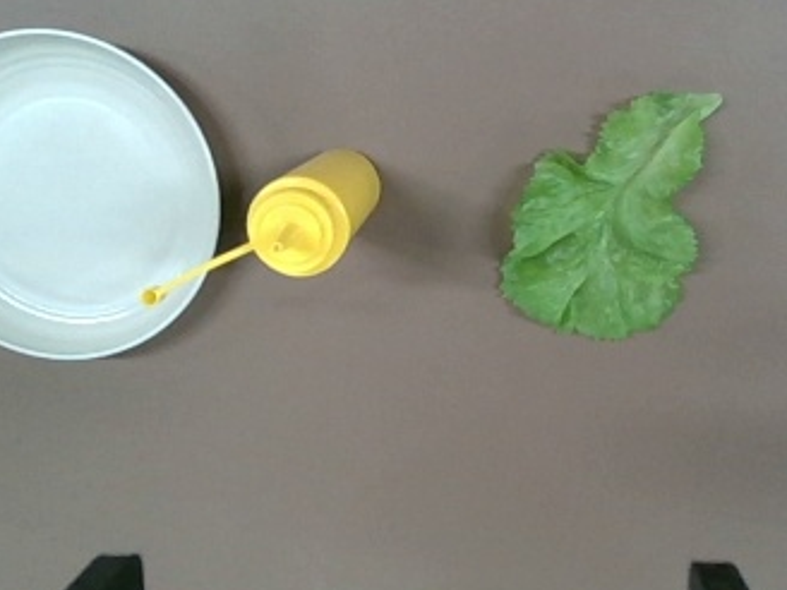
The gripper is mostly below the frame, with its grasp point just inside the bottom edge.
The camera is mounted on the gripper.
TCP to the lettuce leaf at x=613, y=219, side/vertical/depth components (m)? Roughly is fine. Right: 0.09 m; up: 0.03 m; forward: 0.40 m
